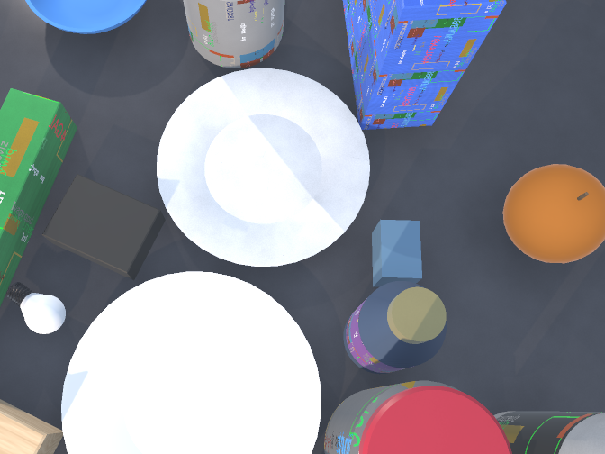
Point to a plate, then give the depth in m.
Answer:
[263, 167], 0.481 m

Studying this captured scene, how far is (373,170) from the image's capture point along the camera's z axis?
0.491 m

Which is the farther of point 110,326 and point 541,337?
point 541,337

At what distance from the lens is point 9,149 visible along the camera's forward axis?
1.406 ft

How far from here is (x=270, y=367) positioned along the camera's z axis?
1.424 feet

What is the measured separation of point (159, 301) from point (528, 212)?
267 millimetres

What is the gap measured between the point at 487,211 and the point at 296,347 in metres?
0.186

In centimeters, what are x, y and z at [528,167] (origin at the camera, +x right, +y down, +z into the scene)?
(18.1, -4.8, 50.0)

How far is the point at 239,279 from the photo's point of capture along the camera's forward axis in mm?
439

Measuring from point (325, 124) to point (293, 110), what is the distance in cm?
2.9

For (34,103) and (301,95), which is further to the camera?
(301,95)

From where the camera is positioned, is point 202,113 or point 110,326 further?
point 202,113

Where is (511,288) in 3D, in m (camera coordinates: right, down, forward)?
(0.158, 0.047, 0.471)

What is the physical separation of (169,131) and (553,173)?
28.3 centimetres

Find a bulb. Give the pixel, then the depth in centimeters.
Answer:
[38, 309], 41.4 centimeters

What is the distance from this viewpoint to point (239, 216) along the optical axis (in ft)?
1.536

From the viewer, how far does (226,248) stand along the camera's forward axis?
45.1cm

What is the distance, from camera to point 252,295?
438 mm

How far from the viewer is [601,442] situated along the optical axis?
0.290 meters
